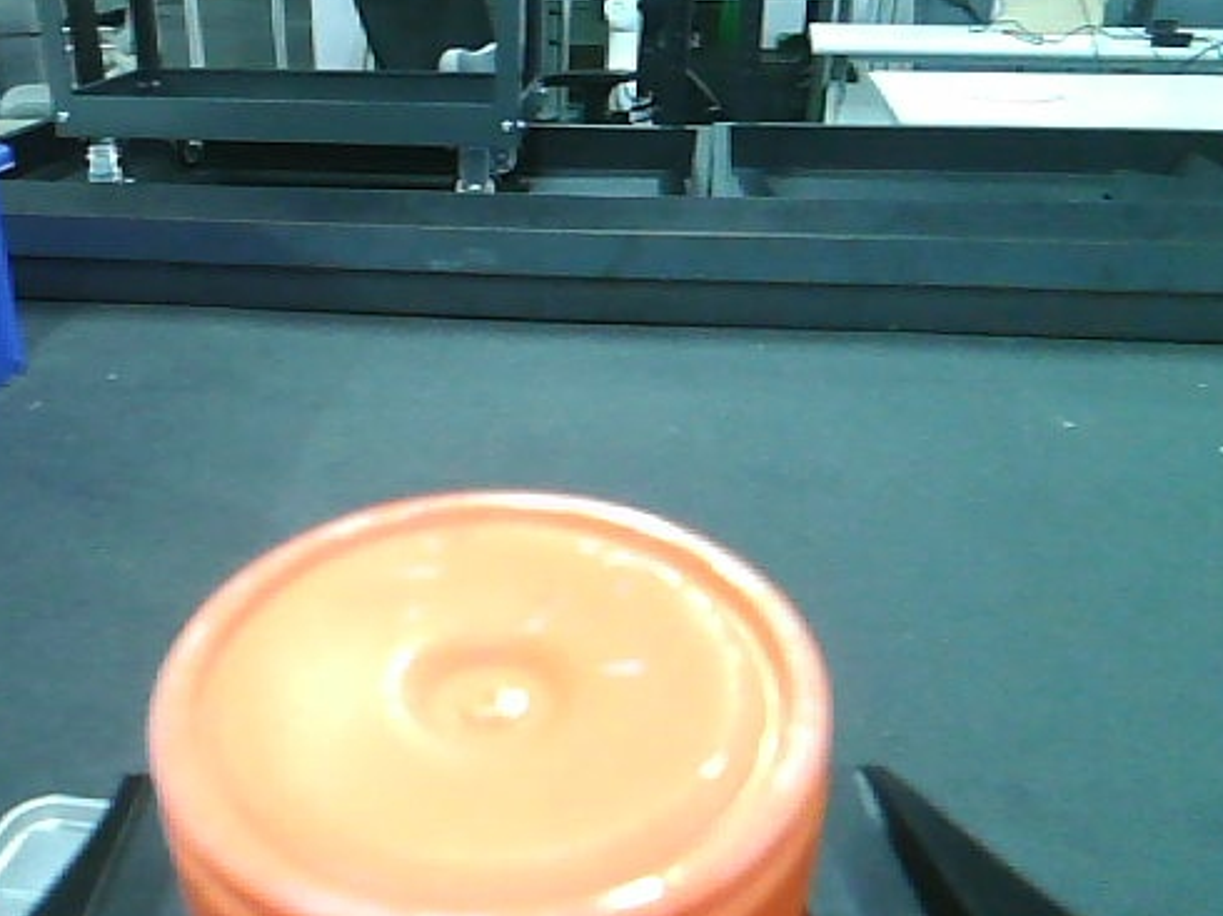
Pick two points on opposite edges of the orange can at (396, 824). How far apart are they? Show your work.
True size ≈ 4.4 cm
Opposite edges: (163, 824), (822, 824)
Size in pixels = 822 - 163 = 659 px
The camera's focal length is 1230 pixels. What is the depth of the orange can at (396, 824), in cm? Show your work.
Distance = focal length · true size / size in pixels = 1230 · 4.4 / 659 = 8.2 cm
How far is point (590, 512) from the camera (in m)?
0.102
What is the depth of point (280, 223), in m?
1.061
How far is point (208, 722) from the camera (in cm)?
8.6
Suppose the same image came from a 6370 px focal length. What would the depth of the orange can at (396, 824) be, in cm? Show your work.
Distance = focal length · true size / size in pixels = 6370 · 4.4 / 659 = 42.5 cm
